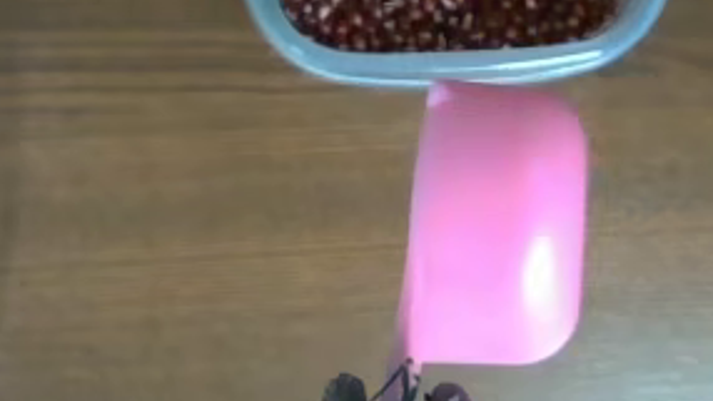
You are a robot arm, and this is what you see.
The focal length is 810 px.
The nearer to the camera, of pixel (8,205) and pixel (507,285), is pixel (507,285).
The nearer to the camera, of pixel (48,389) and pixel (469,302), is pixel (469,302).
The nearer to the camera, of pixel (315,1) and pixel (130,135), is pixel (315,1).
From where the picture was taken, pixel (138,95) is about 364 millimetres away.
